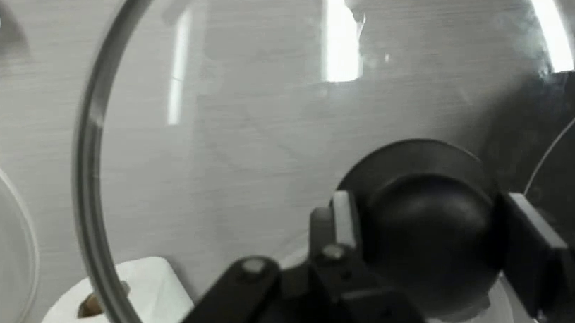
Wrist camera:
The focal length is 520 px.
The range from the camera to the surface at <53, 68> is 41 cm.
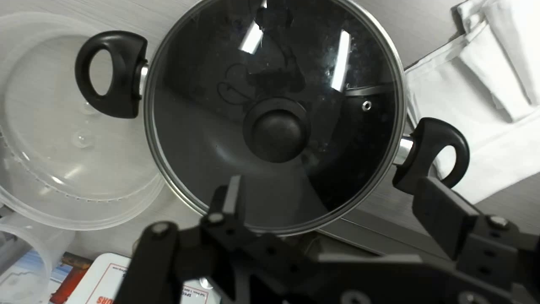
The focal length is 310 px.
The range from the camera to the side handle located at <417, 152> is 30 cm.
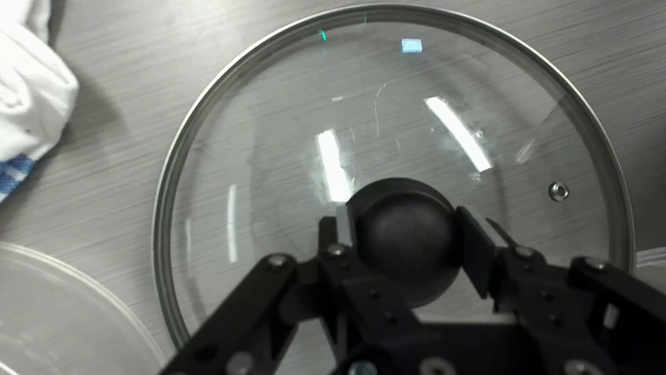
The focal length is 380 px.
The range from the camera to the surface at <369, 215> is 15 cm.
